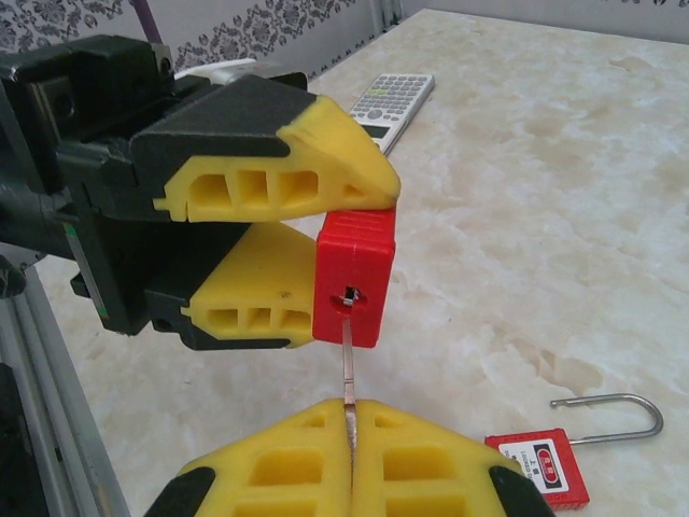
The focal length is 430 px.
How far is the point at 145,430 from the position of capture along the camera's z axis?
12.97 inches

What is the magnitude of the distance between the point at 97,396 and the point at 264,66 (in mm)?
318

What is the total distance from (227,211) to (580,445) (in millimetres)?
251

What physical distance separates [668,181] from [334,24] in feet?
1.889

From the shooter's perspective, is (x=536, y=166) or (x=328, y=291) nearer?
(x=328, y=291)

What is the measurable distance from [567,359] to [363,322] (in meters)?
0.223

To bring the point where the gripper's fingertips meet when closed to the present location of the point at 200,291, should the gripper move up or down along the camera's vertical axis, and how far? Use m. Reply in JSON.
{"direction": "up", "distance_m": 0.026}

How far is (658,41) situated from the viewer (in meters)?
0.486

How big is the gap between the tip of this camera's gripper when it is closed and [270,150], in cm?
6.8

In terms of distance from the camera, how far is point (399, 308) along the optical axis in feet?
1.127

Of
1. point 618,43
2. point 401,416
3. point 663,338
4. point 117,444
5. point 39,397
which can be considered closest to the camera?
point 401,416

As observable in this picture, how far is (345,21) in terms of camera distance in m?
0.729

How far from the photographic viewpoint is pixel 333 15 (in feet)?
2.330

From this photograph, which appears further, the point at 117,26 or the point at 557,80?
the point at 117,26

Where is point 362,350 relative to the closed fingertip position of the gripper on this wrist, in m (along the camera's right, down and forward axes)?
(0.013, 0.032, 0.234)

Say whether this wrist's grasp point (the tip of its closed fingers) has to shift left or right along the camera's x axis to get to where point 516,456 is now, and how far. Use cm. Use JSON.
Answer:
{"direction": "right", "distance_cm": 9.6}

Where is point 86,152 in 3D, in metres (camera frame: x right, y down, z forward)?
(-0.065, -0.028, 0.106)

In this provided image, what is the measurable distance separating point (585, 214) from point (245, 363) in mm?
311

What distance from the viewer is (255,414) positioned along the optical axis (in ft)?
1.035

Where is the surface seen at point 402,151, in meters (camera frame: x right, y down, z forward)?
(0.064, -0.125, 0.475)

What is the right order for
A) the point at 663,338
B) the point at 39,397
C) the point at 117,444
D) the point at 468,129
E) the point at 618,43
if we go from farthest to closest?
the point at 618,43 → the point at 468,129 → the point at 39,397 → the point at 117,444 → the point at 663,338

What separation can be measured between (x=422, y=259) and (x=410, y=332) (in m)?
0.073

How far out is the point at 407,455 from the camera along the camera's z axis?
0.071 metres

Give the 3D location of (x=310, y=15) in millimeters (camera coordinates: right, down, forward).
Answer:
(-56, -403, 685)

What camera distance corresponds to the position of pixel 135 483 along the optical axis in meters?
0.304

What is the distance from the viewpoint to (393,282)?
0.362 m

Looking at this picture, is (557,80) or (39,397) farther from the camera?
(557,80)
